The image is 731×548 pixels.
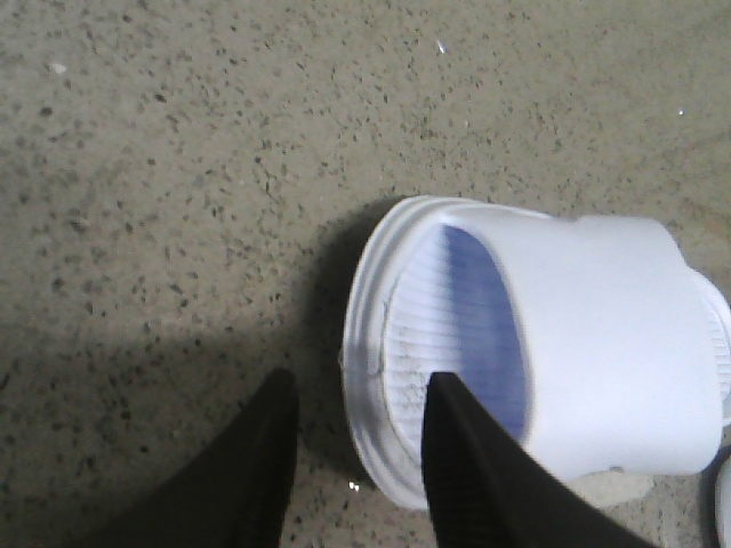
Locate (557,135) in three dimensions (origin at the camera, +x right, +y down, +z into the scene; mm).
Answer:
(95, -57, 279)

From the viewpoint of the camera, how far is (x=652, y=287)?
0.20 meters

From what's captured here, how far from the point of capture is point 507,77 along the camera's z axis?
26.4 cm

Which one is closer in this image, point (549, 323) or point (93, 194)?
point (93, 194)

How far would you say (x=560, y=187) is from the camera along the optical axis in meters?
0.27

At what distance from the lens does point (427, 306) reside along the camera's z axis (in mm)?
175

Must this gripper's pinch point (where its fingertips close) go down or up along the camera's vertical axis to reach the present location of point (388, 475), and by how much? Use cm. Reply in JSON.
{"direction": "down", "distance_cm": 2.4}

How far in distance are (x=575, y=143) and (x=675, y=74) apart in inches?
6.21

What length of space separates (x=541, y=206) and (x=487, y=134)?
4.3cm

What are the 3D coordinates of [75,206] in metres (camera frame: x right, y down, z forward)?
(-0.071, -0.011, 0.138)

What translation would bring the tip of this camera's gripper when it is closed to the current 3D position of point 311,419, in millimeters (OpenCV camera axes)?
(-15, 16, 47)

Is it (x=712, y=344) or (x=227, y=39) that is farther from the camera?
(x=712, y=344)

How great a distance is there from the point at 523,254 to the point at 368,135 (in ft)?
0.23

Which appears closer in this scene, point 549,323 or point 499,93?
point 549,323

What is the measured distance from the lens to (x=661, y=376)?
0.18 m

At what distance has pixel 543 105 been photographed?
0.910ft

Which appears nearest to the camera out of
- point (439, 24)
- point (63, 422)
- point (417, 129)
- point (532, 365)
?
point (63, 422)

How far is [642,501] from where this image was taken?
0.25m

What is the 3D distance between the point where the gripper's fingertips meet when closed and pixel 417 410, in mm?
46

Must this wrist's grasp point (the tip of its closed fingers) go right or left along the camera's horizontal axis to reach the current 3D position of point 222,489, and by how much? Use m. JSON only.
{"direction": "left", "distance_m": 0.018}

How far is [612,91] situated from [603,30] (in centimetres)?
4.0

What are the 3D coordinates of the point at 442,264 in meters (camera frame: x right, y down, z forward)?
(0.025, 0.004, 0.181)

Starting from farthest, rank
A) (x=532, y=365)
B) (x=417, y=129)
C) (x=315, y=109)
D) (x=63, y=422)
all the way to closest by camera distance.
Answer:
(x=417, y=129), (x=315, y=109), (x=532, y=365), (x=63, y=422)

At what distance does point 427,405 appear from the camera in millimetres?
110

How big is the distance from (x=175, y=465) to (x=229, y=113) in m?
0.10

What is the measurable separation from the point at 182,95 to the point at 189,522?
129mm

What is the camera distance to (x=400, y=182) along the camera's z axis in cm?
20.7
